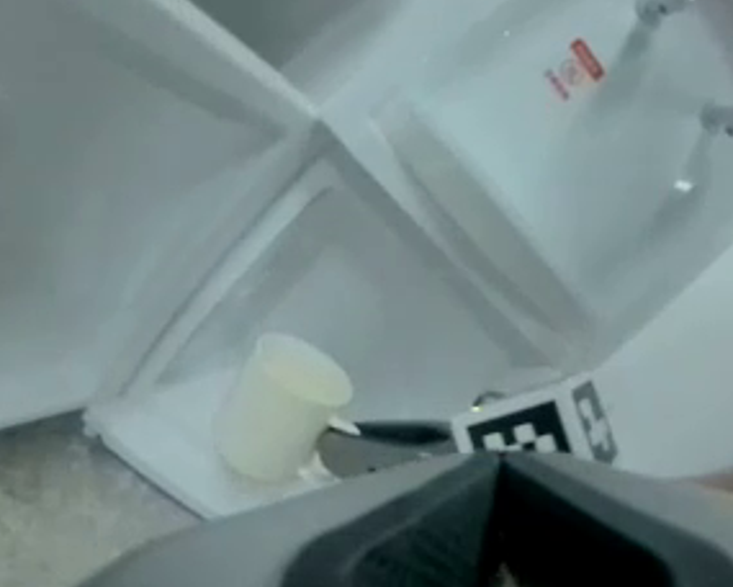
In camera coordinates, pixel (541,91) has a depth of 22.5 cm.
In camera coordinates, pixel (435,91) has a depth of 23.0 cm.
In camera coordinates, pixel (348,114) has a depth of 22.8 cm.
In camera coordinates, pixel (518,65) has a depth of 22.1 cm.
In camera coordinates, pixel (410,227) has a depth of 26.9 cm.
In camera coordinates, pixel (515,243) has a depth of 21.6 cm.
